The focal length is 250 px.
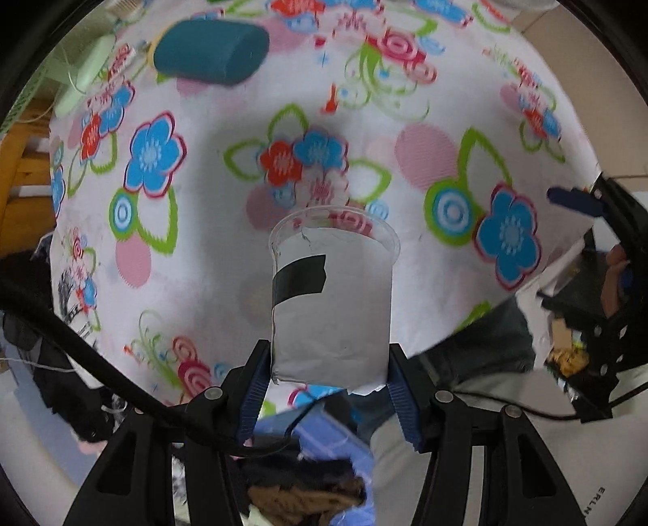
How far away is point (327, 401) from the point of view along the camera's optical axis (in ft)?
1.966

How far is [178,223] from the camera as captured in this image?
18.6cm

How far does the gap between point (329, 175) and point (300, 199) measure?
2.9 cm

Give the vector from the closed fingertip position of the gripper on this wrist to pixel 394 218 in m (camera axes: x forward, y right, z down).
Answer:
(0.049, 0.051, -0.083)

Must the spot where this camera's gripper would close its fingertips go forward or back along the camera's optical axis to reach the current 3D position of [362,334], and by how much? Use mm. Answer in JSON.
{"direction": "back", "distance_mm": 34}

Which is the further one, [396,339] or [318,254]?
[396,339]

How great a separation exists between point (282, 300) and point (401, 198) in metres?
0.126

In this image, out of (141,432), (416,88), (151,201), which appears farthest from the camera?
(151,201)

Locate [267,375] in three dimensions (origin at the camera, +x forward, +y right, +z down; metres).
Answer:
(0.102, -0.026, 0.041)

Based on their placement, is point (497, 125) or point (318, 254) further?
point (497, 125)

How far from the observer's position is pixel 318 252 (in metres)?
0.106

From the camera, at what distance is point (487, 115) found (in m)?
0.153

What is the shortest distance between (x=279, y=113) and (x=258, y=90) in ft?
0.113

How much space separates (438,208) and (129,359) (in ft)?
1.184

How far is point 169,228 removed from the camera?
0.187 m

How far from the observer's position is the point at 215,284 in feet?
0.641

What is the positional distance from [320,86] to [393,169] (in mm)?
94

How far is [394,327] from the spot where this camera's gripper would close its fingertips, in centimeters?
8.7

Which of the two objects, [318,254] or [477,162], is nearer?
[318,254]

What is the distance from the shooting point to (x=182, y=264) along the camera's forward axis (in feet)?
0.634

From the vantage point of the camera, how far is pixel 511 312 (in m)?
0.312

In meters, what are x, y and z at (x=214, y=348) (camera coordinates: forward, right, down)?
(0.208, -0.103, 0.061)

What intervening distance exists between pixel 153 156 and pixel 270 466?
0.772m

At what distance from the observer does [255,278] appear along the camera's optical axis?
19.3 cm

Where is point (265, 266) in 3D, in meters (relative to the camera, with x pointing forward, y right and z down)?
(0.191, -0.047, -0.012)

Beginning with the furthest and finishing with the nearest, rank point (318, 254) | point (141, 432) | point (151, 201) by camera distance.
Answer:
point (151, 201)
point (318, 254)
point (141, 432)

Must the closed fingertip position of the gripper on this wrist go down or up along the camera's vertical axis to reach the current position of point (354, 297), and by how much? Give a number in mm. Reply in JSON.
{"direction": "up", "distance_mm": 28}
